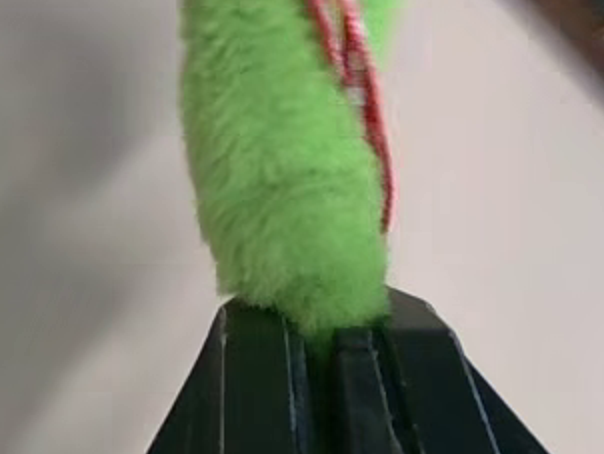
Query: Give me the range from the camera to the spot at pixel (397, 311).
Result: about 83 millimeters
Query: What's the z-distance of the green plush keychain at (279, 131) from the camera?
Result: about 86 millimeters
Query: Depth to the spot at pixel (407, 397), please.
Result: about 70 millimeters
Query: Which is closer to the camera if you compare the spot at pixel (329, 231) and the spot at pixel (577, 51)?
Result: the spot at pixel (329, 231)
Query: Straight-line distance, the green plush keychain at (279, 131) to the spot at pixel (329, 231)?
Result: about 13 millimeters
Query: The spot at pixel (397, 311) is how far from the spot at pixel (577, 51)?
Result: about 409 millimeters
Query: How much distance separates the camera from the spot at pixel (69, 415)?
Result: about 158 millimeters
